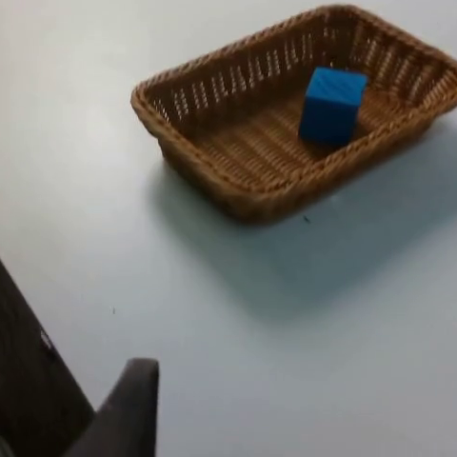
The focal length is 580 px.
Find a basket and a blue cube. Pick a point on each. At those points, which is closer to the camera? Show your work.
Basket: pixel (223, 111), depth ≈ 60.8 cm
Blue cube: pixel (333, 95), depth ≈ 54.1 cm
Comparison: 54.1 < 60.8
Closer: blue cube
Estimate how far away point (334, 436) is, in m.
0.397
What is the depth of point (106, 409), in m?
0.094
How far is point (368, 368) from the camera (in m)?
0.429
